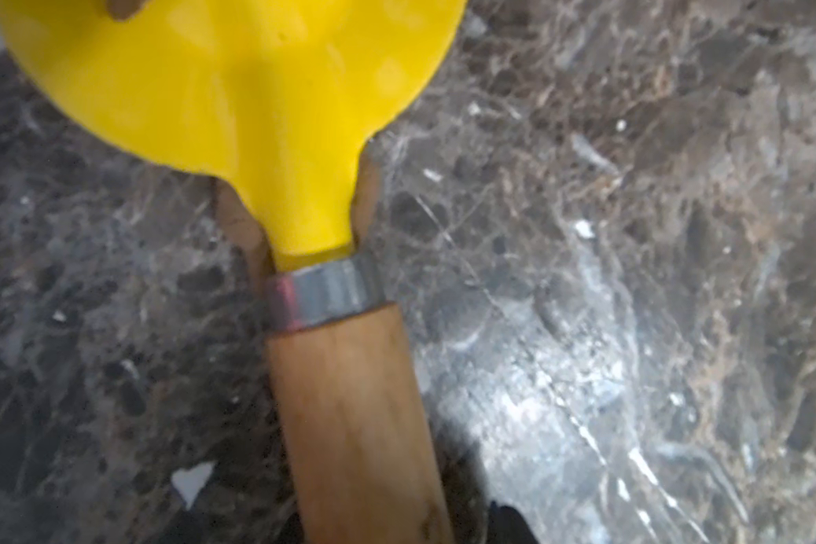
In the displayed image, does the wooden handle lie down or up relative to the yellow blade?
Down.
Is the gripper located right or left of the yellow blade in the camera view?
Right.
